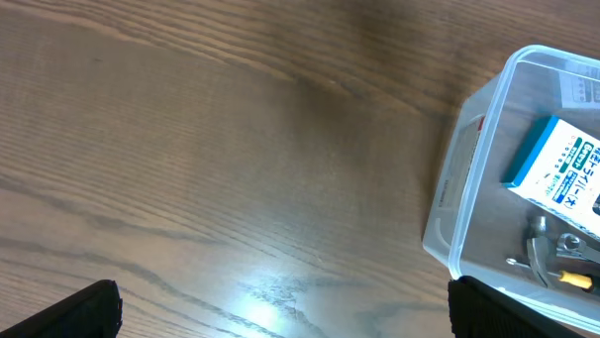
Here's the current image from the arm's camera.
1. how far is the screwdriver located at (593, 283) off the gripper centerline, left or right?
right 289 millimetres
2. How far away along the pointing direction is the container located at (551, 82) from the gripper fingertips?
203 millimetres
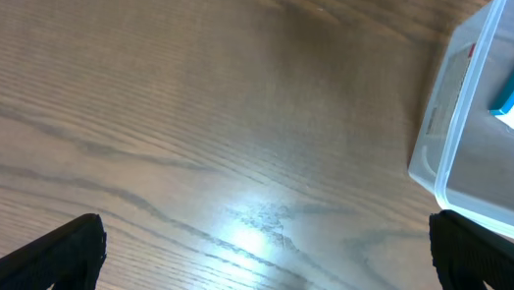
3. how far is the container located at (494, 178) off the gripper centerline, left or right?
right 217 millimetres
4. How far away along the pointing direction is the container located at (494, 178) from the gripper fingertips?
185 millimetres
